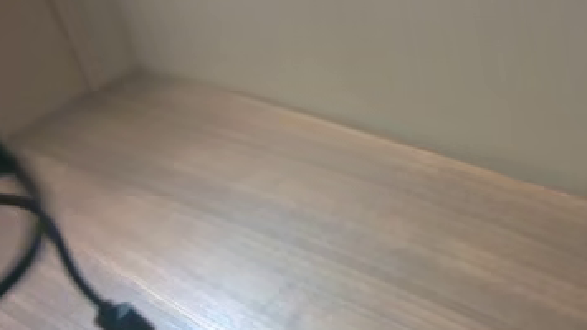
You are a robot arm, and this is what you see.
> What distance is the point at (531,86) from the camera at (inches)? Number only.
23.7
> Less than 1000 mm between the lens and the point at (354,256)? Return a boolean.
True
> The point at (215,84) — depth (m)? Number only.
1.019
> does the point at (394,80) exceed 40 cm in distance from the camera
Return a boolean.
True
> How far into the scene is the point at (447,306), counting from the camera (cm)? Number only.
54.3
